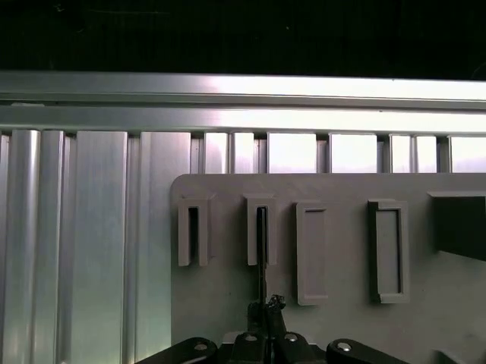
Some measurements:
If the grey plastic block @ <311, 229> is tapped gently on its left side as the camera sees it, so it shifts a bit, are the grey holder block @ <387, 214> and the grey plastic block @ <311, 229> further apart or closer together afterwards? closer together
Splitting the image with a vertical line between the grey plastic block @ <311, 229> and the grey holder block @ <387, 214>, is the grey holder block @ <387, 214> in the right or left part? right
